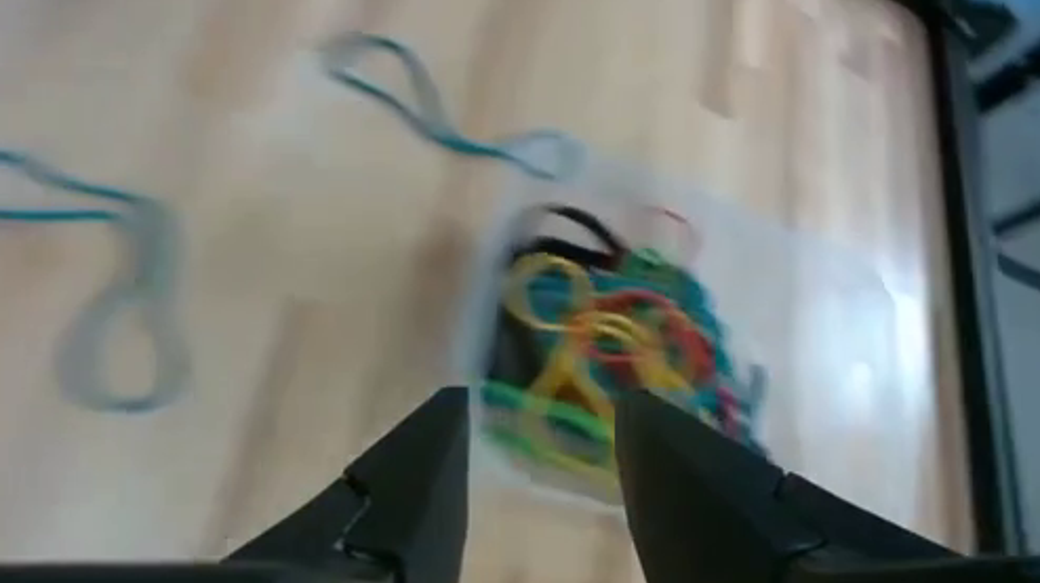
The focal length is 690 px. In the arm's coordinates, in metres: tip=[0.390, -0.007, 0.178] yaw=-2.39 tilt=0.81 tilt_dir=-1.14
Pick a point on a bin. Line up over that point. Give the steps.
Bin: pixel (615, 344)
Where the gripper would land: (366, 530)
Gap right in the image: about 0.092 m
Gap up in the image: about 0.075 m
Image right, in the arm's axes = (cos(yaw), sin(yaw)) = (cos(-2.39), sin(-2.39)) = (-0.731, -0.683)
Image up, in the arm's axes = (-sin(yaw), cos(yaw)) = (0.683, -0.731)
Move = gap right * image right + gap up * image up = 0.092 * (-0.731, -0.683) + 0.075 * (0.683, -0.731) = (-0.016, -0.118) m
Target = tip + move = (0.390, -0.007) + (-0.016, -0.118) = (0.374, -0.125) m
Distance to move = sqrt((-0.016)^2 + (-0.118)^2) = 0.119 m
Lined up before moving (within 0.02 m)? 0.119 >= 0.02, so no
